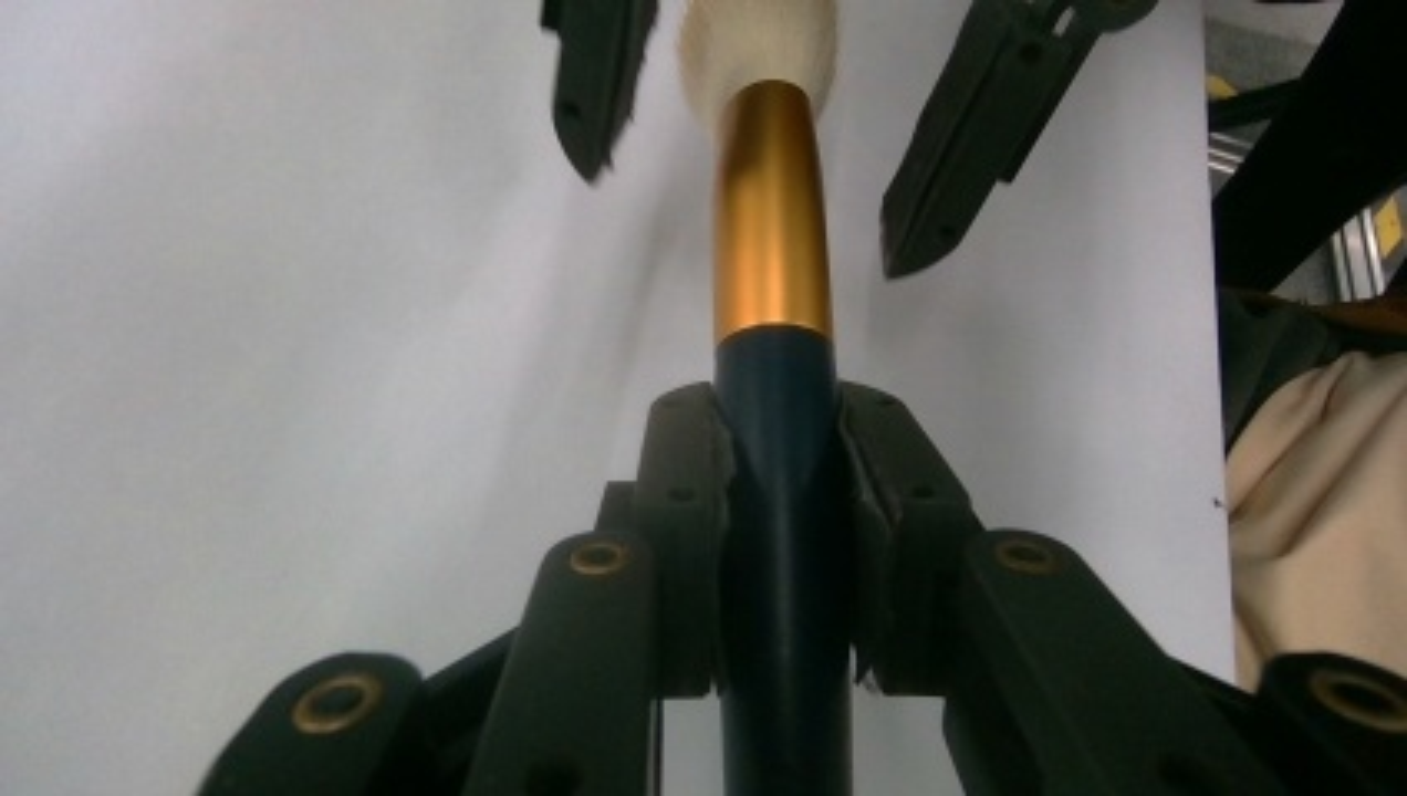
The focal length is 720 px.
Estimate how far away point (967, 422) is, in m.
0.160
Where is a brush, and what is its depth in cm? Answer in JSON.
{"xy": [754, 41], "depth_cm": 10.5}
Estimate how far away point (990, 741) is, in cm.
6.2
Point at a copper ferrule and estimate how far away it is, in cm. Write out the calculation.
Location: (768, 207)
Edge pixels: (717, 213), (820, 207)
Size in the image = sqrt((820 - 717)**2 + (213 - 207)**2) = 103 px
Real size ~ 1.4 cm
Distance from the camera = focal length * real size / size in the image = 720 * 1.4 / 103 = 9.8 cm
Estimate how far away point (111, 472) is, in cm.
12.8
